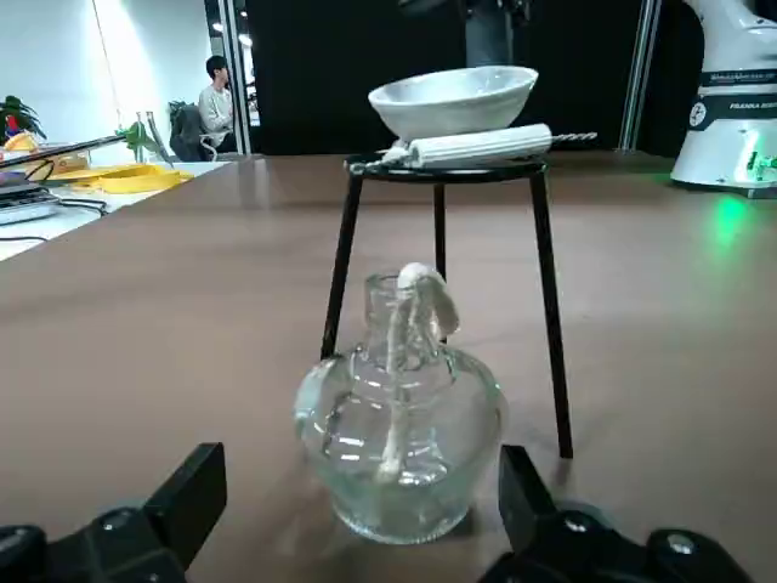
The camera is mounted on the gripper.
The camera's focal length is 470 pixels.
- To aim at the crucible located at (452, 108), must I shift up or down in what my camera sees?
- Up
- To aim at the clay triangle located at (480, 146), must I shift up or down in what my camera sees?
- Up
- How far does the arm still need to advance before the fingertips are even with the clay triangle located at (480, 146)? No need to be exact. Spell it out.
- One inch
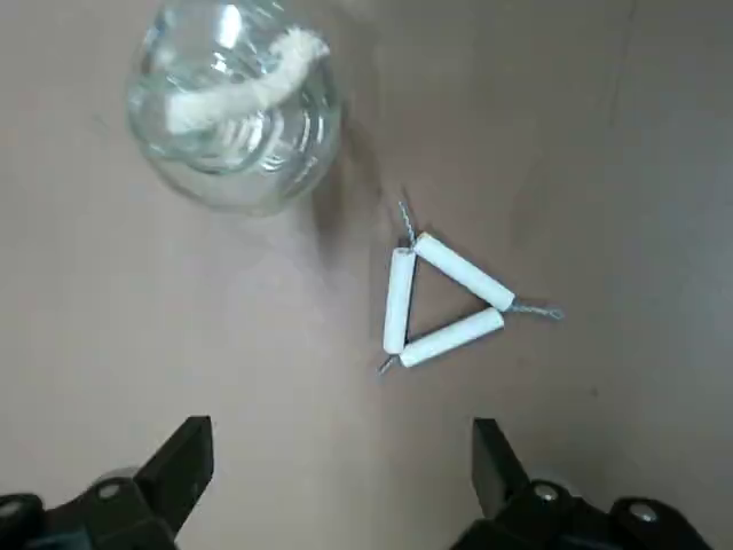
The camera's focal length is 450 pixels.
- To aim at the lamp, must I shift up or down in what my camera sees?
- Up
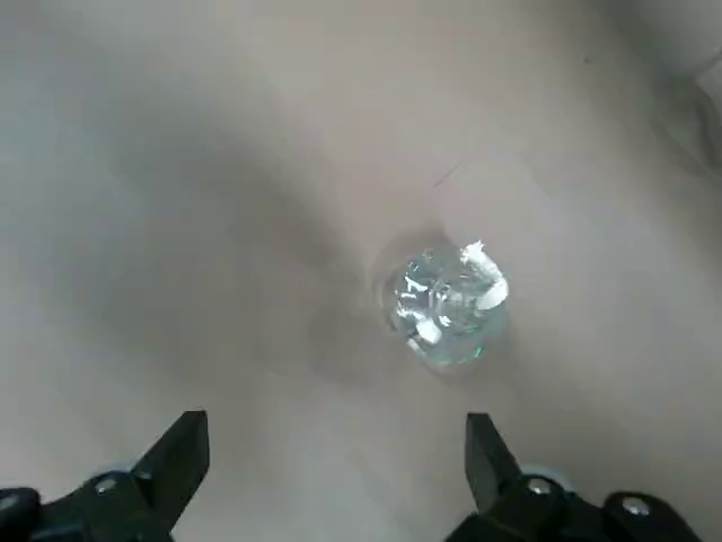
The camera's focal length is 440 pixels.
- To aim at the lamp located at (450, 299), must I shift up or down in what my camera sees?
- Up
